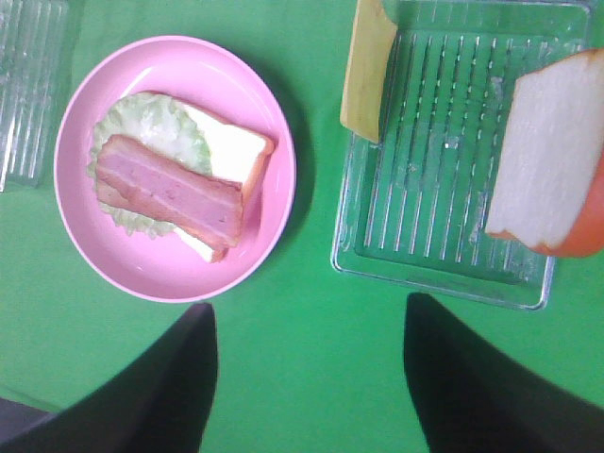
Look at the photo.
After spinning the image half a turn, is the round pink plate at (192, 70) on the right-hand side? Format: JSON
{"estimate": "yes"}
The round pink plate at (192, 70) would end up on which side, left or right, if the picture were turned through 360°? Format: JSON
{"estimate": "left"}
